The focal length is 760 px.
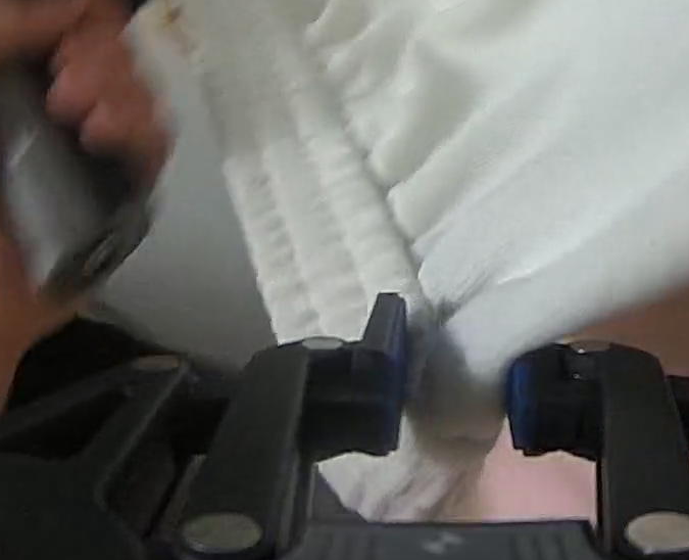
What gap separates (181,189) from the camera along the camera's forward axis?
138.0 cm

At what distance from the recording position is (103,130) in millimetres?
220

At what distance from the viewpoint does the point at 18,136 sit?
0.707 feet

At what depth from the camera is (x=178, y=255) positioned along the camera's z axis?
1383mm
